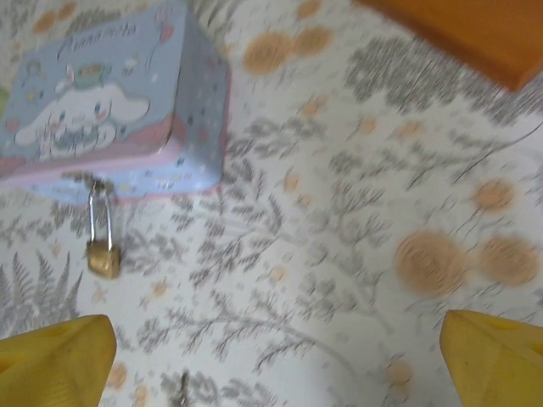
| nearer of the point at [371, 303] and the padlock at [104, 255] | point at [371, 303] |
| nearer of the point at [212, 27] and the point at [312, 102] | point at [312, 102] |
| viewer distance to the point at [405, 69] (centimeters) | 24.4 |
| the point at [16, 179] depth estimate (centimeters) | 24.6 |
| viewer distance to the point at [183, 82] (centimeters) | 22.0 |
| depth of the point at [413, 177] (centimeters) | 21.7 |
